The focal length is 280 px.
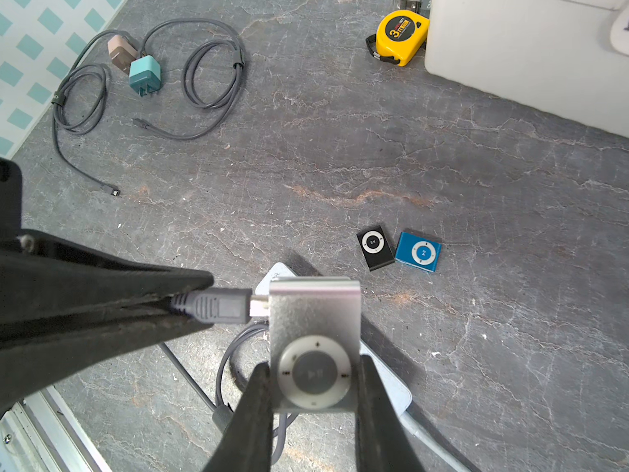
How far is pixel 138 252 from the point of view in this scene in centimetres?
38.1

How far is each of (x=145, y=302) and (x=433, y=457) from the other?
286 mm

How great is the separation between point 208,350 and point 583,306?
14.87 inches

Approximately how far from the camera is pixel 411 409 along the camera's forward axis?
0.273 m

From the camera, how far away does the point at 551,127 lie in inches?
11.79

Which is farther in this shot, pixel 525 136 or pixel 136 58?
pixel 136 58

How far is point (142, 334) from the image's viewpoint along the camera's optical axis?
87 mm

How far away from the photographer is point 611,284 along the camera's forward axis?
0.261 meters

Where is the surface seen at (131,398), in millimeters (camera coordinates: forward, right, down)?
(336, -219, 180)

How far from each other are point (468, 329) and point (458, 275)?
48 mm

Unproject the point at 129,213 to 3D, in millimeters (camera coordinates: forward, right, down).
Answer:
(400, -269, -31)

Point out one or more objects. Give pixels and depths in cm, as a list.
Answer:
- teal charger (145, 73): 42.2 cm
- beige charger (119, 52): 43.1 cm
- yellow tape measure (401, 35): 33.5 cm
- grey table (519, 308): 27.2 cm

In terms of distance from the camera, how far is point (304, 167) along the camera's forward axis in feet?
1.160

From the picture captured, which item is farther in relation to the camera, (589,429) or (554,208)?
(554,208)

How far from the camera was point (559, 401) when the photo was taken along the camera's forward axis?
0.825 feet

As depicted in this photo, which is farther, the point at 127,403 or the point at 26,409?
the point at 26,409

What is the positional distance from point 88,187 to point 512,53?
56.9 cm

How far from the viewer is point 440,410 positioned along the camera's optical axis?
268mm
